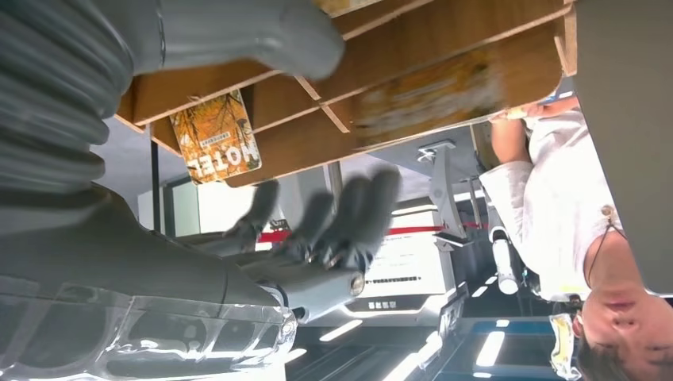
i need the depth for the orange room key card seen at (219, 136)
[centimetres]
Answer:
18.4 cm
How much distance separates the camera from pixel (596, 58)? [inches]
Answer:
10.1 in
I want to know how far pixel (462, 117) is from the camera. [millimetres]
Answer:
113 mm
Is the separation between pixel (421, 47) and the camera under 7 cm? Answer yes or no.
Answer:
No
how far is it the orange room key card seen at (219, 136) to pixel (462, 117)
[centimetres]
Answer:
12.7 cm
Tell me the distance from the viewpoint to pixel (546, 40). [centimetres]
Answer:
13.8 cm
